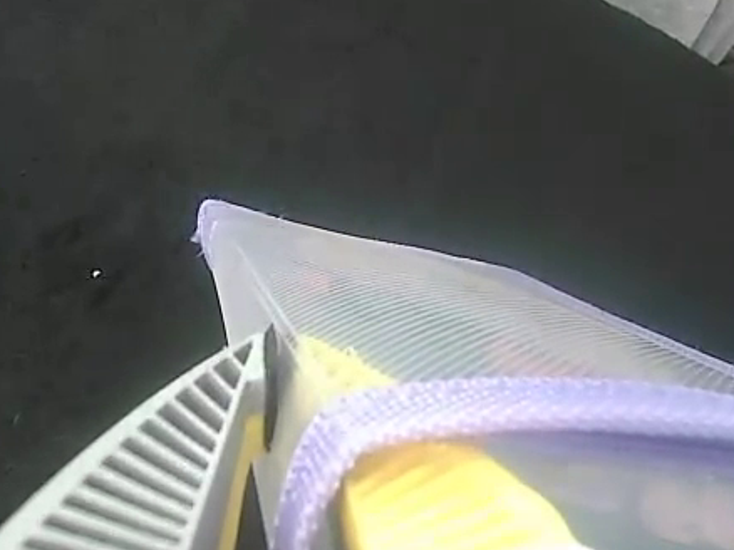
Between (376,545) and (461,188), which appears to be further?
(461,188)

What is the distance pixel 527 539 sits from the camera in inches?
3.36

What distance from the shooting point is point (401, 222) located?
0.318 metres

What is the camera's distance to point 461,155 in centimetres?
33.0

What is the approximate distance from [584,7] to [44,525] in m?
0.344

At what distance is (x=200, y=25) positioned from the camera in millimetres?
322

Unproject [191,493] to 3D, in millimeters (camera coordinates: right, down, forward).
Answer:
(-21, 26, 93)

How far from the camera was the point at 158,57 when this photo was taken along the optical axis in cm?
31.6

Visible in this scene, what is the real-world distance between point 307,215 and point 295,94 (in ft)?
0.178

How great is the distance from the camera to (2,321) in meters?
0.283

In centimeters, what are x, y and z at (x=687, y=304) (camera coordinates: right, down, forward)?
(13.9, 1.2, 33.3)

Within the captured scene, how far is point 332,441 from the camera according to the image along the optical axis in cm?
9.9

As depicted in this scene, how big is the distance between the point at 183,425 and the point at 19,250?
0.707 ft

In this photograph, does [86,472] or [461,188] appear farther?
[461,188]

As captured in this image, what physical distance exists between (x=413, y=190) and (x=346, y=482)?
0.769ft

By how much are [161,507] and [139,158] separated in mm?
238

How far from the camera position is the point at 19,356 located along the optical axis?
281mm

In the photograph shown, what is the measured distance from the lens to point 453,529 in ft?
0.288

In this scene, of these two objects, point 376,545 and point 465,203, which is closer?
point 376,545

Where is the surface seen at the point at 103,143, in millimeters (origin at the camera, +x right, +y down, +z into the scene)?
(-106, -53, 304)

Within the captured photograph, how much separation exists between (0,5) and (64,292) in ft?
0.410
